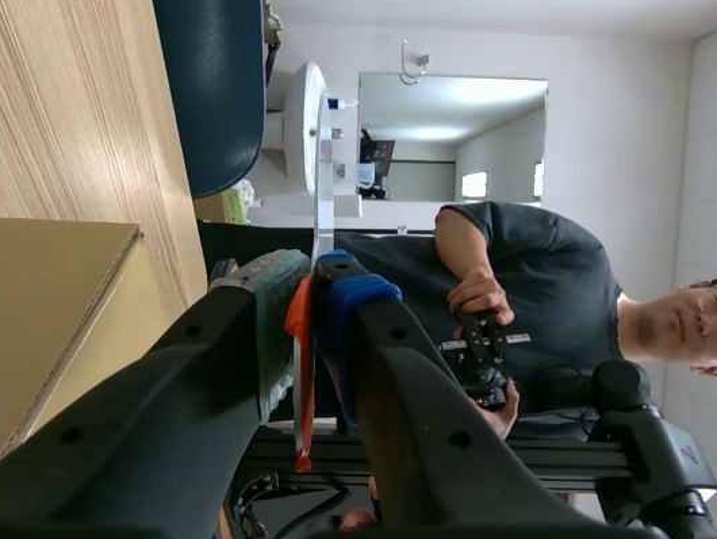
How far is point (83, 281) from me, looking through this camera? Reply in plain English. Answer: It's roughly 0.16 m from the lens.
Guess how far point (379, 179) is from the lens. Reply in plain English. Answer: 2.93 m from the camera.
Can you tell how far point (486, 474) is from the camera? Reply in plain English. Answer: Roughly 0.06 m from the viewpoint.
